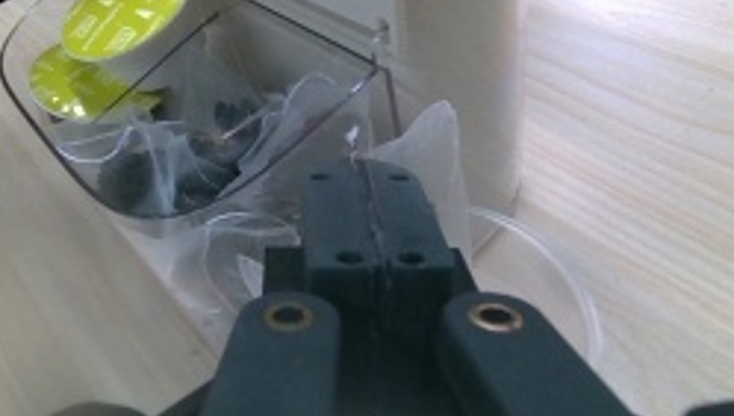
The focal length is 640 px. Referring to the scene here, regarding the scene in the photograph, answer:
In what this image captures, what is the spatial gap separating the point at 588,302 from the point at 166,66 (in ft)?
0.566

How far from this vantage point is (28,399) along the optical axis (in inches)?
9.96

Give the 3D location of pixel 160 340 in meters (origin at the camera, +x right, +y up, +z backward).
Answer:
(-0.086, -0.055, -0.261)

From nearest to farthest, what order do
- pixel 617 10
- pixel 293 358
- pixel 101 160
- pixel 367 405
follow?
pixel 293 358 < pixel 367 405 < pixel 101 160 < pixel 617 10

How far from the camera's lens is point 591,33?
338 millimetres

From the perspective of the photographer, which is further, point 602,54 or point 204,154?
point 602,54

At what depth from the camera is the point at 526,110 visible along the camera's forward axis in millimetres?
309

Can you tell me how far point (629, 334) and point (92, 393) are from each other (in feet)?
0.663

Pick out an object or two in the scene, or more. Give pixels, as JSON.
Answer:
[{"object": "thin see-through bag", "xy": [431, 148]}, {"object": "clear cup", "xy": [546, 293]}]

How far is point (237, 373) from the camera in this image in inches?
2.44

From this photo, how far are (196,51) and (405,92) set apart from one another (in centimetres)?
8.8

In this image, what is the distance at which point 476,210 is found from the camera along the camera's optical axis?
0.255 metres

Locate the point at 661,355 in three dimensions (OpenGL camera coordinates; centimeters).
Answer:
(9.7, -4.9, -22.6)

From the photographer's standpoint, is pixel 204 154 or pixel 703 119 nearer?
pixel 204 154

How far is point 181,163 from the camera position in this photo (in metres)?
0.199

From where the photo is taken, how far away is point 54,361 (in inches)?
10.33

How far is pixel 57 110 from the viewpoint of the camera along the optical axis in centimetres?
22.1

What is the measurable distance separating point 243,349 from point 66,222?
0.288 m
